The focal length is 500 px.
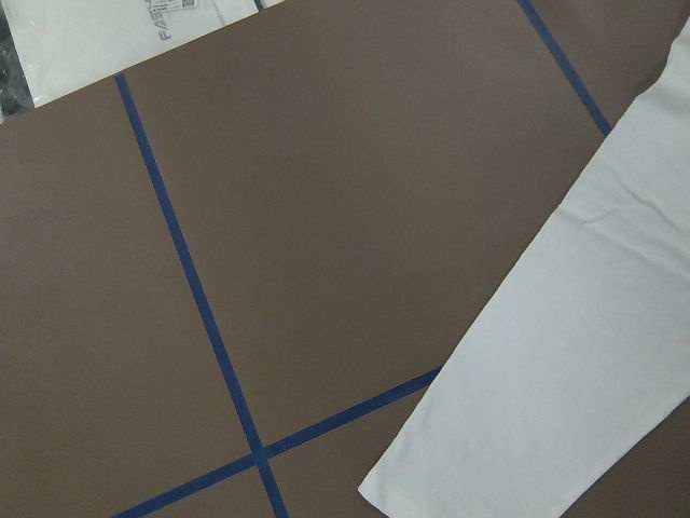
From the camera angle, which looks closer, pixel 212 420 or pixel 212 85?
pixel 212 420

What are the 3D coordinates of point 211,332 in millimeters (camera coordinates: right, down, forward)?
(-117, 62, 440)

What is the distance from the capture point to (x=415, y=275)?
1.444 feet

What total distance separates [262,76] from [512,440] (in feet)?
1.322

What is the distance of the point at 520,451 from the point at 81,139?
0.491 m

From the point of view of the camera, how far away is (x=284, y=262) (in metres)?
0.451

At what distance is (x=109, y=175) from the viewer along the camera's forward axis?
1.579ft

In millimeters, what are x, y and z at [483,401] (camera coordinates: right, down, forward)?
(113, 115, 411)

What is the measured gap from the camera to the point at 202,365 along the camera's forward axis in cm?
43.4

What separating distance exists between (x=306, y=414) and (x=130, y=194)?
0.862 feet

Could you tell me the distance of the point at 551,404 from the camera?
0.408m

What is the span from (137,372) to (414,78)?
37.2 cm

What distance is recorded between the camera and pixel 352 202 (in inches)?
18.10

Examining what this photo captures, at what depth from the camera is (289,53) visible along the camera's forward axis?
49.9cm

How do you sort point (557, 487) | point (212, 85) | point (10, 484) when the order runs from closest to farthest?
point (557, 487), point (10, 484), point (212, 85)

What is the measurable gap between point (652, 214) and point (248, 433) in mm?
396

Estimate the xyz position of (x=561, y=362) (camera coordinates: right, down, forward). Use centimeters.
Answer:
(17.8, 8.3, 41.5)

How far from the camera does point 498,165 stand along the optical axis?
45.9 cm

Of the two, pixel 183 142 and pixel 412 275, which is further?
pixel 183 142

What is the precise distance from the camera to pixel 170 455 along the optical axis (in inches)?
16.44

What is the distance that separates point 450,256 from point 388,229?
0.059 m

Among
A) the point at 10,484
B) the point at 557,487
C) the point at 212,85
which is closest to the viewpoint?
the point at 557,487

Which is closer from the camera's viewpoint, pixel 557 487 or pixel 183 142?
pixel 557 487
